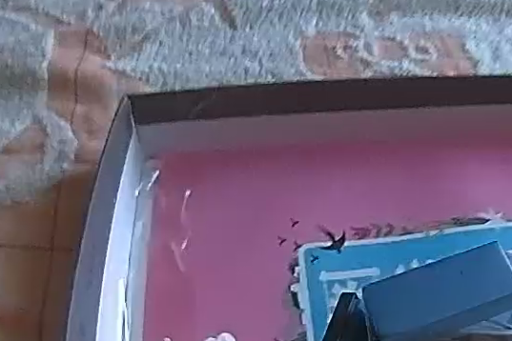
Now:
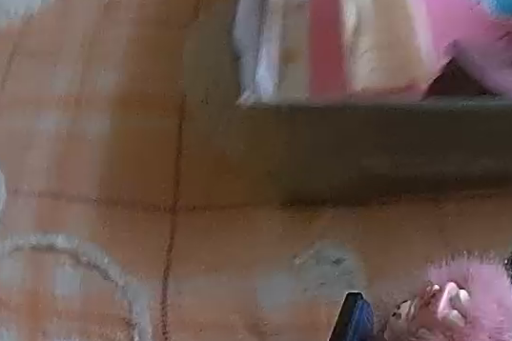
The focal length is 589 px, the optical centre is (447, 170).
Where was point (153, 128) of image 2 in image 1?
out of view
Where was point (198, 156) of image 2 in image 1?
out of view
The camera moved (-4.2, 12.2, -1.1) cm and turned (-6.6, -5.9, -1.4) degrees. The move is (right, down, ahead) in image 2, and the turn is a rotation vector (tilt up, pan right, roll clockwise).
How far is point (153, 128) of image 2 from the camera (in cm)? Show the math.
Same point in image 1: out of view, so can't triangulate
Depth by eye ≈ 16.6 cm
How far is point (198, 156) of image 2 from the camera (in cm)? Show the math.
Same point in image 1: out of view, so can't triangulate
Depth by eye ≈ 16.1 cm
